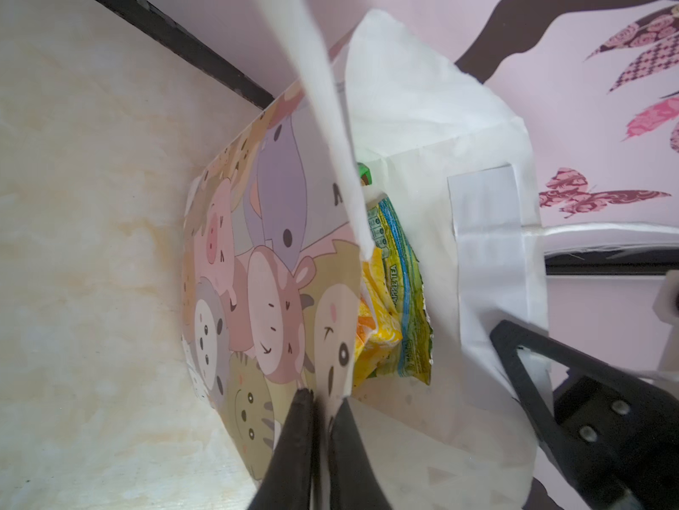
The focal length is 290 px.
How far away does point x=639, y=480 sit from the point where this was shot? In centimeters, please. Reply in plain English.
The camera sees point x=639, y=480 at a depth of 16.0 centimeters.

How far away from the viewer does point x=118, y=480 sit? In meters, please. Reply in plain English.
Relative to the camera, point x=118, y=480 sits at a depth of 0.248 meters.

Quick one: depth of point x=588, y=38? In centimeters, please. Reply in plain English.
Point x=588, y=38 sits 28.1 centimeters from the camera.

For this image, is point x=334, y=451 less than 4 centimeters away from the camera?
no

